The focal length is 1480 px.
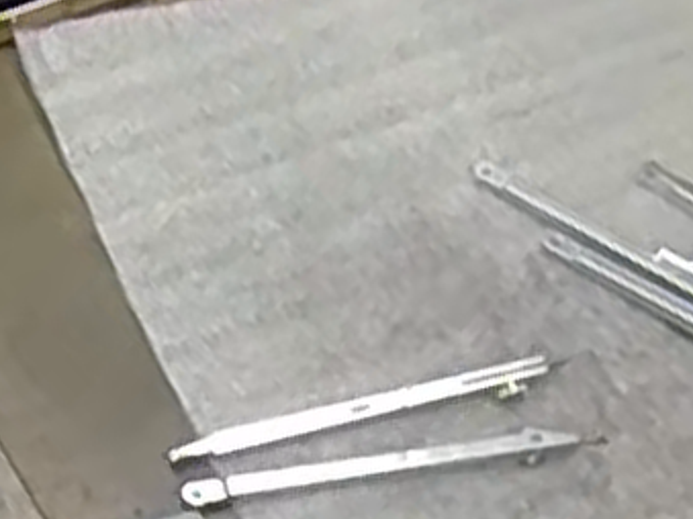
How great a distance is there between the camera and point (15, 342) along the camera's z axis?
348mm

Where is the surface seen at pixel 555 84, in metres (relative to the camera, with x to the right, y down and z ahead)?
(0.054, -0.046, 0.418)

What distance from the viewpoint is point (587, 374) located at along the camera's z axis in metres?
0.364

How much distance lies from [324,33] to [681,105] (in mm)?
96

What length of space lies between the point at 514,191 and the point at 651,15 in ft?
0.252

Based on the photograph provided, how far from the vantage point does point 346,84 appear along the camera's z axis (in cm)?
40.7

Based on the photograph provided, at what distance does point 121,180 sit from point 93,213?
0.51 inches

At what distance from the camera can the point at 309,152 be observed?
393mm

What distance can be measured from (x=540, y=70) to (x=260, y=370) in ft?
0.408

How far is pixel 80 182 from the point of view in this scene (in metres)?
0.377

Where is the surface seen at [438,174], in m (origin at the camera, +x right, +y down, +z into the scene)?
(0.023, -0.022, 0.395)

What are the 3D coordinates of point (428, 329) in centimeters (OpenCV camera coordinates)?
(1.9, 1.7, 36.6)

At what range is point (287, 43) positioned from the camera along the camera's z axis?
1.348ft

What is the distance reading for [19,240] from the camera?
363mm

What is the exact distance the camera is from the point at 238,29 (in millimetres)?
409

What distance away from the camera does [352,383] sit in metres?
0.353
